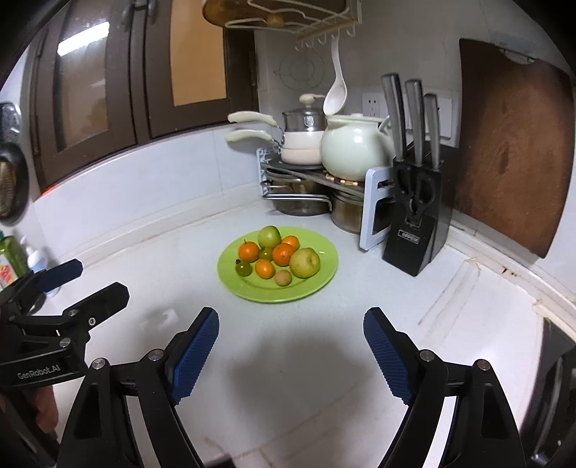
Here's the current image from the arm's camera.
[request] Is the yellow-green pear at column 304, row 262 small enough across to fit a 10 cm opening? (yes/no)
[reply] Yes
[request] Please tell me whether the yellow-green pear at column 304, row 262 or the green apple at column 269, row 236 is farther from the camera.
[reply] It would be the green apple.
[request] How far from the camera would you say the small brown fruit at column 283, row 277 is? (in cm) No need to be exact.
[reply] Approximately 36 cm.
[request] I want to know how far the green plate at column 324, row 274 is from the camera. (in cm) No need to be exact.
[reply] About 37 cm.
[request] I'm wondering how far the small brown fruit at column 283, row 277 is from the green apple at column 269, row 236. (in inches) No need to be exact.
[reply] Around 4 in, point to point.
